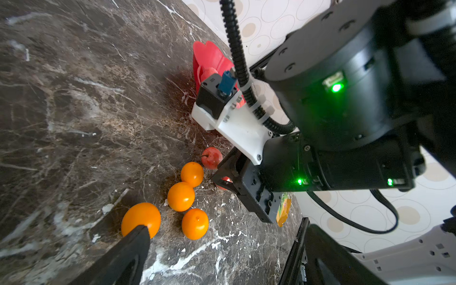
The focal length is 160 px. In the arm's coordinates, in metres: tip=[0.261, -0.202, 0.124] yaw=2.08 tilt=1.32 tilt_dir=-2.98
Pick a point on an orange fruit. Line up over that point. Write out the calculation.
Orange fruit: pixel (140, 219)
Where the gripper would land: (128, 250)
Offset right in the picture ~ -0.010 m (as if seen from straight overhead; perspective puts the point's pixel right of the landing spot)
Offset up in the picture ~ 0.018 m
Picture right, in the arm's axes = (cos(yaw), sin(yaw)) = (cos(2.08), sin(2.08)) = (-0.487, 0.873)
Picture up, in the arm's axes = (-sin(yaw), cos(yaw)) = (-0.873, -0.487)
Move = offset right * picture right + offset up * picture up = -0.010 * (-0.487, 0.873) + 0.018 * (-0.873, -0.487) = (-0.011, -0.017) m
Target = tip + move = (0.261, -0.202) + (-0.011, -0.017) = (0.250, -0.219) m
Length of the move = sqrt((-0.011)**2 + (-0.017)**2) = 0.02025 m
Lined up before the move (within 0.02 m)? 0.02025 >= 0.02, so no
